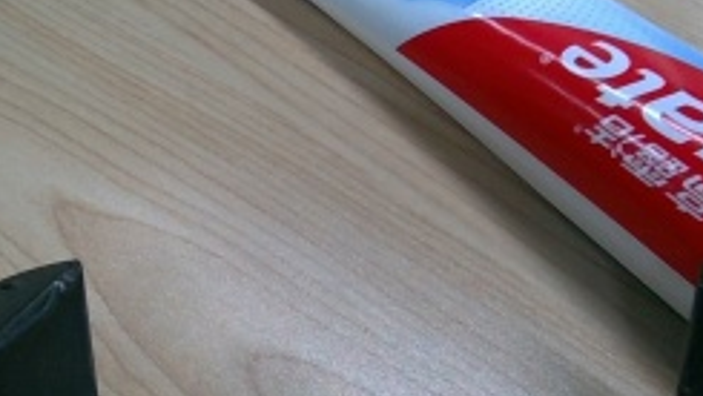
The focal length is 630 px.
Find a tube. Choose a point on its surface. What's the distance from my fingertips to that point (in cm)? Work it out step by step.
Where the fingertips would meet: at (378, 282), depth ≈ 11.2 cm
Tube: at (641, 119), depth ≈ 10.5 cm
Ahead = object depth - fingertip depth = 10.5 - 11.2 = -0.7 cm
Right of the fingertips ≈ 4.4 cm
Down from the fingertips ≈ -2.8 cm
Distance = √(ahead² + right² + down²) = √((-0.7)² + 4.4² + (-2.8)²) = 5.3 cm
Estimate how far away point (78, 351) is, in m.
0.08
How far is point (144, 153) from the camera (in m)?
0.14
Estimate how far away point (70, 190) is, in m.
0.14
